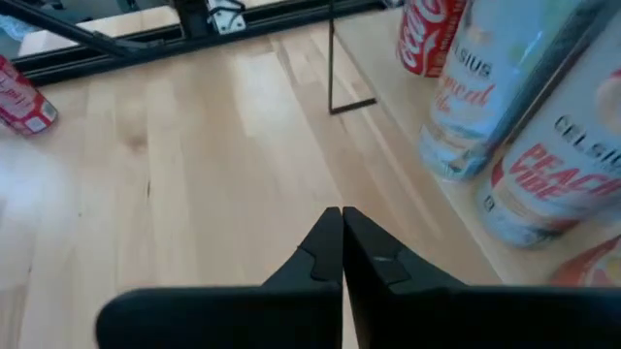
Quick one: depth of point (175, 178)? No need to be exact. 17 inches.
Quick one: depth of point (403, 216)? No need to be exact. 15 inches.
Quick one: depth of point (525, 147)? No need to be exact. 7 inches.
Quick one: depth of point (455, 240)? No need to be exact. 14 inches.
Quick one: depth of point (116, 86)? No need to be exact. 21 inches.
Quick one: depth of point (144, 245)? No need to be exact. 15 inches.
